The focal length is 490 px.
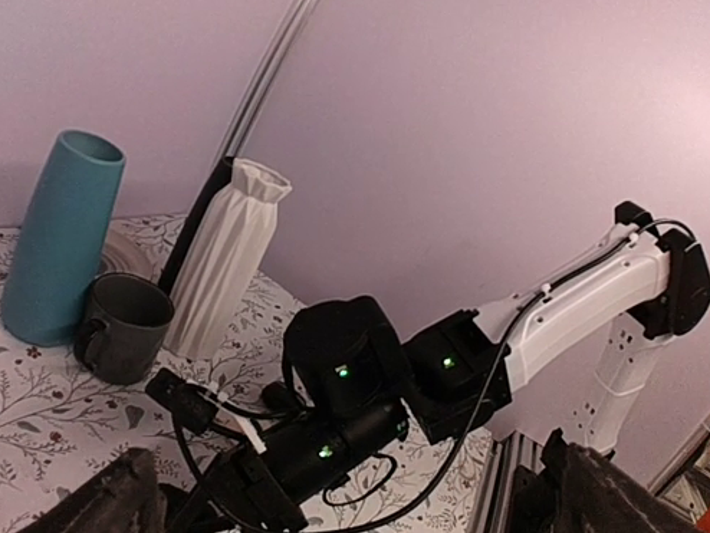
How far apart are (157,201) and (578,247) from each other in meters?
0.733

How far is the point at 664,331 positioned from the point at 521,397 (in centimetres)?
41.9

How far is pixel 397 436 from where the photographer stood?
0.348m

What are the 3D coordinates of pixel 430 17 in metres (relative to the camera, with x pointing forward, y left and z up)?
(0.763, -0.131, 0.427)

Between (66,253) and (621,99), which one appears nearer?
(66,253)

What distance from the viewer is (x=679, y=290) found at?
0.368 metres

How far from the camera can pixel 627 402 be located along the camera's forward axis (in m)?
0.486

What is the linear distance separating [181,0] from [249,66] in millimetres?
239

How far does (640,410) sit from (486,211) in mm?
434

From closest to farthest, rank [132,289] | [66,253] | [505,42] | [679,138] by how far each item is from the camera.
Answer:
1. [66,253]
2. [132,289]
3. [679,138]
4. [505,42]

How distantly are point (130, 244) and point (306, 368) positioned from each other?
506 mm

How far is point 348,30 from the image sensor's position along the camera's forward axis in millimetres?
823

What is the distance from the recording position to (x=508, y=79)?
0.731 m

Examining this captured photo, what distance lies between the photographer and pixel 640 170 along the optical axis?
0.671 metres

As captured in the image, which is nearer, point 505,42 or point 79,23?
point 79,23

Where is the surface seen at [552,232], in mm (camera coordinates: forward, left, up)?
(737, -314, 52)

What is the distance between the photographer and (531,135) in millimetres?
730

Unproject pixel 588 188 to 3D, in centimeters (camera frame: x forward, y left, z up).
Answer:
(70.6, -36.8, 11.8)

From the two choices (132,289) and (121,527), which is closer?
(121,527)

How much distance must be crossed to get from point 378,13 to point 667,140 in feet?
1.778

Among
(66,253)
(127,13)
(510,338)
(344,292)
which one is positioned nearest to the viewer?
(510,338)

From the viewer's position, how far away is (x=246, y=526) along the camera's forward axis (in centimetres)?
28.2

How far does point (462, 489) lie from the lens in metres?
0.594
